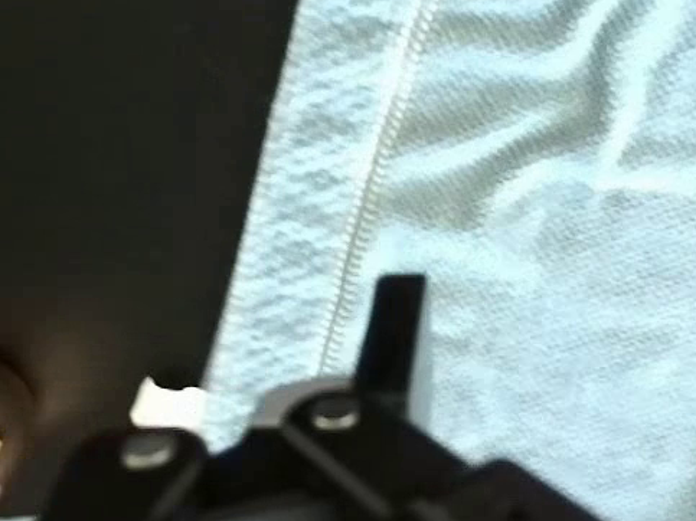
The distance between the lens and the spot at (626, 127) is 54 cm.
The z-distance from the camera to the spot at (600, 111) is 54 cm.
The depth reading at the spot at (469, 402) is 62 cm.
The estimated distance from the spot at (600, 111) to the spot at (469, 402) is 19 cm.
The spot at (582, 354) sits 59 cm from the camera.
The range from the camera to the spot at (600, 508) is 62 cm.
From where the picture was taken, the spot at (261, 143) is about 59 cm away.
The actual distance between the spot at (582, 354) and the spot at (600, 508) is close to 10 cm.
